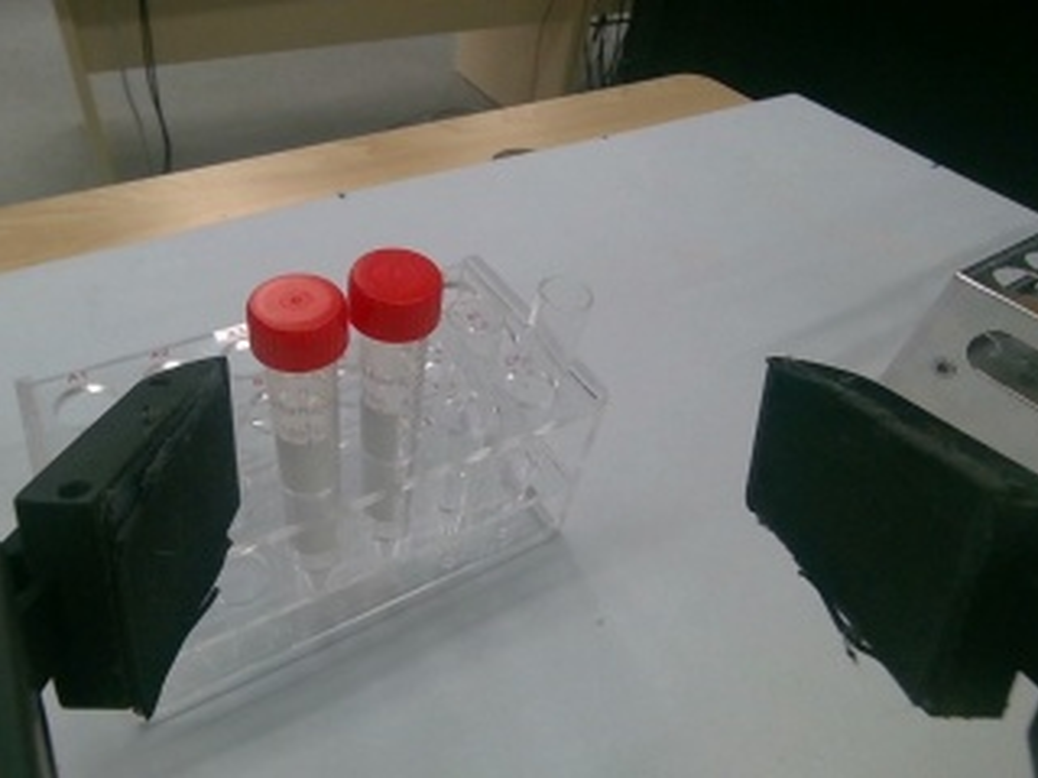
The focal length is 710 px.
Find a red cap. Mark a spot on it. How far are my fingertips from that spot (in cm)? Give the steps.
Where the fingertips would meet: at (483, 401), depth ~ 11.2 cm
Red cap: at (394, 277), depth ~ 15.3 cm
Ahead = object depth - fingertip depth = 15.3 - 11.2 = 4.1 cm
Right of the fingertips ~ -1.6 cm
Down from the fingertips ~ -2.6 cm
Distance = sqrt(ahead**2 + right**2 + down**2) = sqrt(4.1**2 + (-1.6)**2 + (-2.6)**2) = 5.1 cm
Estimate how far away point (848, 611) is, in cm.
8.0
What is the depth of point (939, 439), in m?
0.072
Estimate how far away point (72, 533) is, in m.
0.064
